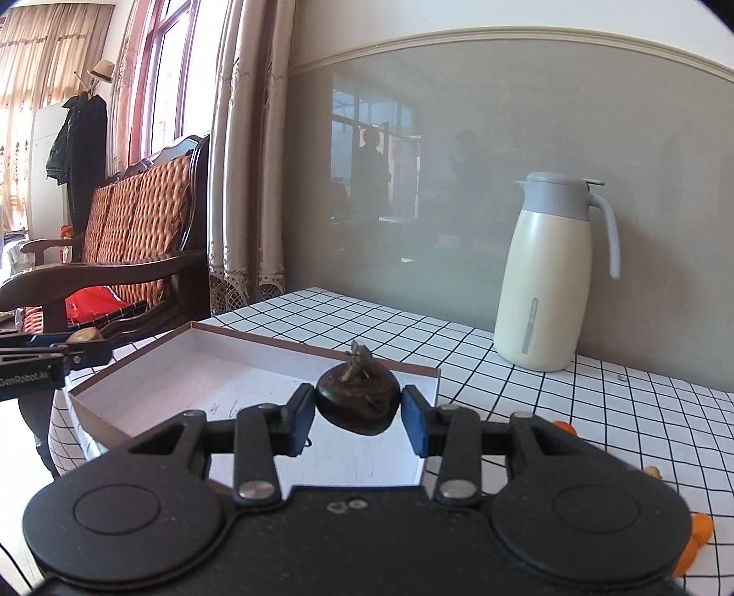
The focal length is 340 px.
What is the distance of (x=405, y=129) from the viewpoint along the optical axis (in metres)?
0.604

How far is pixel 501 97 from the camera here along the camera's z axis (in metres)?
0.481

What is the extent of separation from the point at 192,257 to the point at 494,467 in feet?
2.753

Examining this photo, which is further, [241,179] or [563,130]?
[241,179]

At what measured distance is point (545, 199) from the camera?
1.284 feet

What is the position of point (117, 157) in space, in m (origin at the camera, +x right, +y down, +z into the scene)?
(-1.433, -0.914, 1.496)

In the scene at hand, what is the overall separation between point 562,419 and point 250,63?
913 millimetres

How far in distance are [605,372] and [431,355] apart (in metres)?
0.290

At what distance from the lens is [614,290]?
0.452 m

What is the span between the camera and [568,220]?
378 mm

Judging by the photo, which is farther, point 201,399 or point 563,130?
point 563,130

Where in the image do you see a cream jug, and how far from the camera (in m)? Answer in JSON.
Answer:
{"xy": [548, 275], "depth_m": 0.401}

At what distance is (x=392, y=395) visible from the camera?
0.136 m

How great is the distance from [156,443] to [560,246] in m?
0.462

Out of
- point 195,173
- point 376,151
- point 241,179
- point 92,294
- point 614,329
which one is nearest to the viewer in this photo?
point 614,329

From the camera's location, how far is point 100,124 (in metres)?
1.536

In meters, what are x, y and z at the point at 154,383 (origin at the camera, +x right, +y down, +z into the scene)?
(-0.251, 0.088, 0.359)

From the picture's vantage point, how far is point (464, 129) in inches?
21.19
